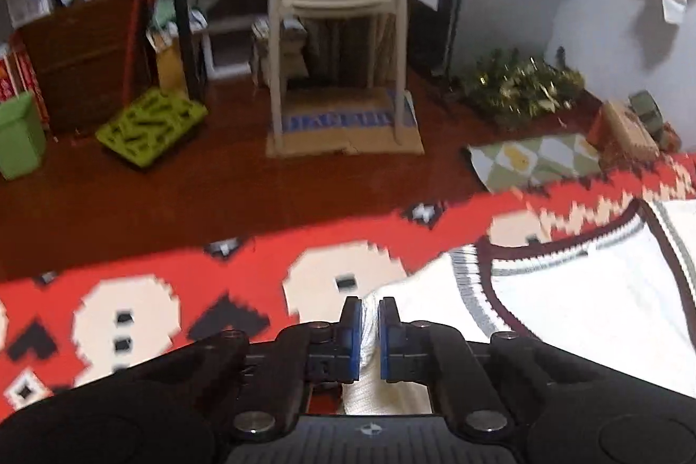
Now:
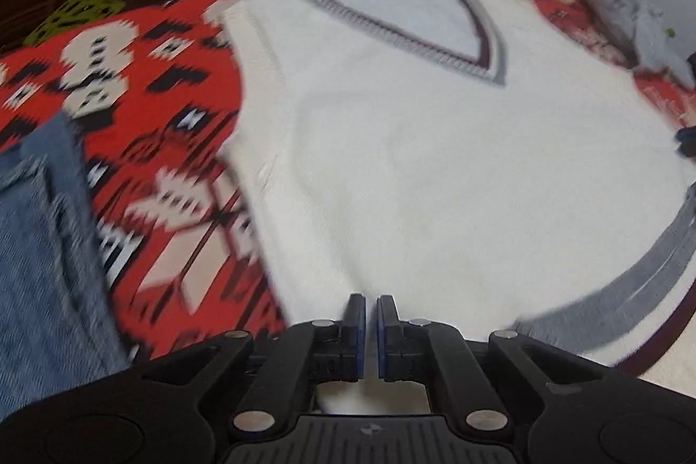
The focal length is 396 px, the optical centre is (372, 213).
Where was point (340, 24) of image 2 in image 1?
hidden
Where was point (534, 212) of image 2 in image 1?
out of view
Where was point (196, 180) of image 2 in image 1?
out of view
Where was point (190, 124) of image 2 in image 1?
out of view
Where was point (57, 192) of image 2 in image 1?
out of view
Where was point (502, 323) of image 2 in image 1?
out of view
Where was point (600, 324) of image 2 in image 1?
out of view
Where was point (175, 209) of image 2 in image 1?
out of view
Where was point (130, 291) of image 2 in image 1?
out of view
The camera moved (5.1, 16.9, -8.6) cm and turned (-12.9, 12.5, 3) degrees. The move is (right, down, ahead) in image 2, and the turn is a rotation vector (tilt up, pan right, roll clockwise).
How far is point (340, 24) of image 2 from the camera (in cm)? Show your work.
Same point in image 1: hidden, so can't triangulate
Depth ≈ 29.2 cm
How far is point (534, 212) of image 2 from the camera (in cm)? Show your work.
Same point in image 1: out of view, so can't triangulate
Depth ≈ 21.6 cm
